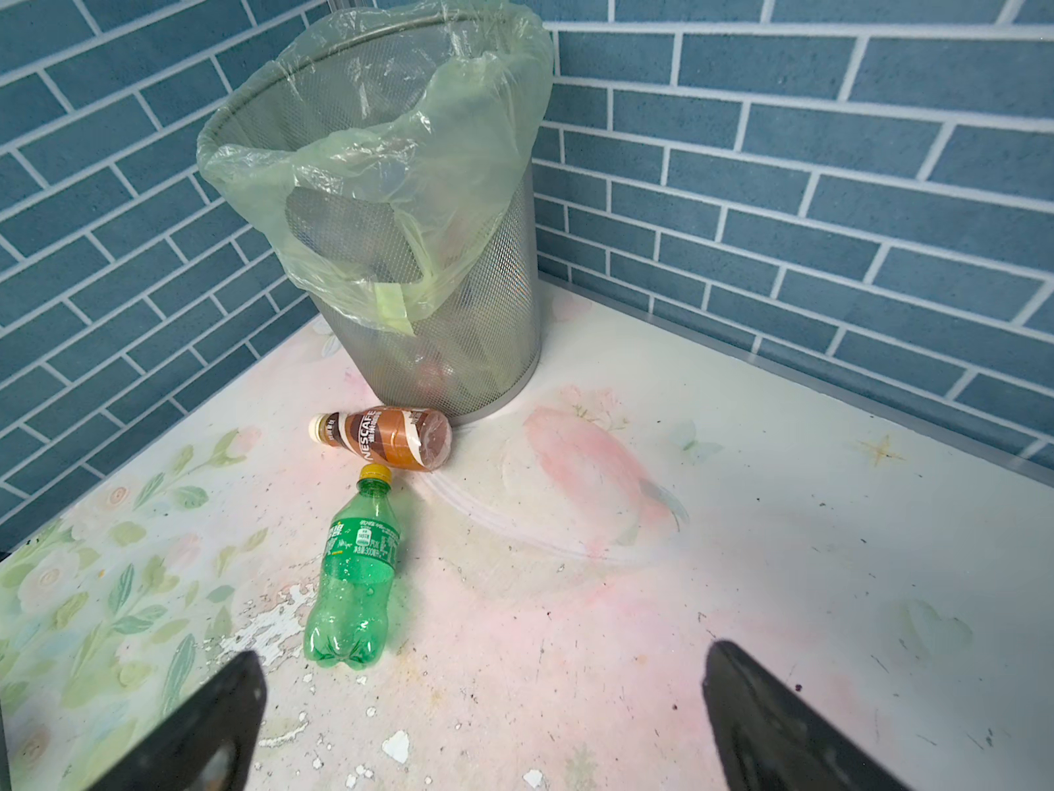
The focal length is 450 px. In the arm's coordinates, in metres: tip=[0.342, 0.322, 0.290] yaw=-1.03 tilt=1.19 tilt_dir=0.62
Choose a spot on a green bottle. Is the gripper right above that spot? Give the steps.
Green bottle: pixel (357, 582)
Where the gripper would land: (556, 778)
Gap right in the picture ≈ -0.140 m
Gap up in the picture ≈ 0.117 m
Picture right, in the arm's axes = (cos(yaw), sin(yaw)) = (cos(-1.03), sin(-1.03)) = (0.515, -0.857)
Picture up, in the arm's axes = (-sin(yaw), cos(yaw)) = (0.857, 0.515)
Move = gap right × picture right + gap up × picture up = -0.140 × (0.515, -0.857) + 0.117 × (0.857, 0.515) = (0.028, 0.180) m
New position = tip + move = (0.342, 0.322) + (0.028, 0.180) = (0.370, 0.502) m
Distance to move = √(0.028² + 0.180²) = 0.182 m
Lined up (within 0.02 m)? 0.182 ≥ 0.02, so no
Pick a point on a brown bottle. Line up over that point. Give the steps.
Brown bottle: pixel (383, 442)
Where the gripper would land: (556, 778)
Gap right in the picture ≈ -0.133 m
Gap up in the picture ≈ 0.243 m
Picture right, in the arm's axes = (cos(yaw), sin(yaw)) = (cos(-1.03), sin(-1.03)) = (0.515, -0.857)
Picture up, in the arm's axes = (-sin(yaw), cos(yaw)) = (0.857, 0.515)
Move = gap right × picture right + gap up × picture up = -0.133 × (0.515, -0.857) + 0.243 × (0.857, 0.515) = (0.140, 0.239) m
New position = tip + move = (0.342, 0.322) + (0.140, 0.239) = (0.482, 0.561) m
Distance to move = √(0.140² + 0.239²) = 0.277 m
Already lined up (within 0.02 m)? 0.277 ≥ 0.02, so no
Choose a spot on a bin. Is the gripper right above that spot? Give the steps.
Bin: pixel (487, 308)
Where the gripper would land: (556, 778)
Gap right in the picture ≈ -0.015 m
Gap up in the picture ≈ 0.303 m
Picture right, in the arm's axes = (cos(yaw), sin(yaw)) = (cos(-1.03), sin(-1.03)) = (0.515, -0.857)
Picture up, in the arm's axes = (-sin(yaw), cos(yaw)) = (0.857, 0.515)
Move = gap right × picture right + gap up × picture up = -0.015 × (0.515, -0.857) + 0.303 × (0.857, 0.515) = (0.252, 0.169) m
New position = tip + move = (0.342, 0.322) + (0.252, 0.169) = (0.594, 0.491) m
Distance to move = √(0.252² + 0.169²) = 0.303 m
Lined up (within 0.02 m)? 0.303 ≥ 0.02, so no
